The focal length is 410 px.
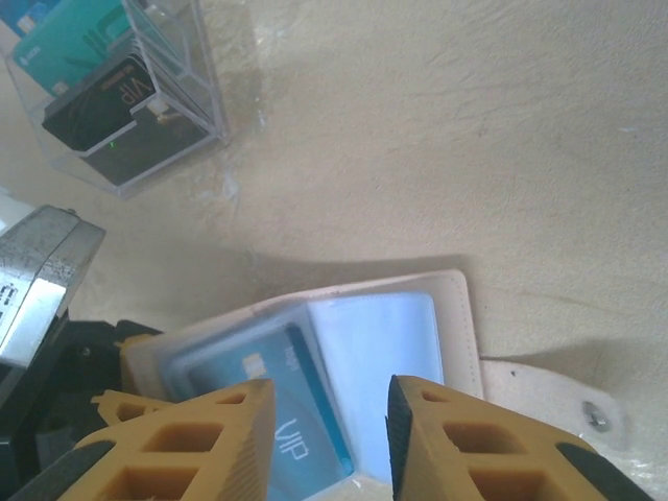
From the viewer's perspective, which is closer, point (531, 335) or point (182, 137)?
point (531, 335)

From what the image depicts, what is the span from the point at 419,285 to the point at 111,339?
0.143 m

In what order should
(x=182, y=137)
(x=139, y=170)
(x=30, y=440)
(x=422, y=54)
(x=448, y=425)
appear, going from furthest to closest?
(x=139, y=170), (x=182, y=137), (x=422, y=54), (x=30, y=440), (x=448, y=425)

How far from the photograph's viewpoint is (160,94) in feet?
0.679

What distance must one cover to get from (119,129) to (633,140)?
0.250 meters

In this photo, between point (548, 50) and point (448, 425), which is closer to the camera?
point (448, 425)

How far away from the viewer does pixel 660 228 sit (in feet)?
0.497

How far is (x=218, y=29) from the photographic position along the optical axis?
24.2cm

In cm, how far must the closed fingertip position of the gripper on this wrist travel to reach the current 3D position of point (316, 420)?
12.1

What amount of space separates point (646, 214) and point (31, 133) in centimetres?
41.7

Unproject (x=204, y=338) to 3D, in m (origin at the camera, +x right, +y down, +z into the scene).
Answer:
(-0.059, 0.042, 0.189)

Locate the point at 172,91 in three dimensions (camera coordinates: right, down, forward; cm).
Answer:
(-8.3, -8.1, 21.3)

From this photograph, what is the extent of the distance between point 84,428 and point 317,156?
0.155 m

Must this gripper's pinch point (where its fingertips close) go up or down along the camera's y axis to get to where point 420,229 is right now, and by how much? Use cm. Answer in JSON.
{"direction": "up", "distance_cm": 4.3}

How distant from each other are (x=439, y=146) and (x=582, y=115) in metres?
0.057

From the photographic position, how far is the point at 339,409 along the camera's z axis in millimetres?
207

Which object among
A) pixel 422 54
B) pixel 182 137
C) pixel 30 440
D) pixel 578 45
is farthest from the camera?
pixel 182 137

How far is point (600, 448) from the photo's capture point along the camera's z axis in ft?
0.536

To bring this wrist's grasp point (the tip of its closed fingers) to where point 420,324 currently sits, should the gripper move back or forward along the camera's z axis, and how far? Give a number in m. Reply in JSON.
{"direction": "forward", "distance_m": 0.096}

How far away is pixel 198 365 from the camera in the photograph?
18.7 cm

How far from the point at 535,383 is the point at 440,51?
15.1cm

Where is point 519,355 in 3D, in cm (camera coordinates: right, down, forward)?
(8.1, 4.6, 17.6)

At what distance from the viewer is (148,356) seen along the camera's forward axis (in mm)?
182

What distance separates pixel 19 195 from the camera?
350 millimetres

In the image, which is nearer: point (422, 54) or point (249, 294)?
point (422, 54)

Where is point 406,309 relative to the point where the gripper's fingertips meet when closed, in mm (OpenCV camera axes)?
(34, -5, 98)

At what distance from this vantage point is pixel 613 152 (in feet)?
0.515
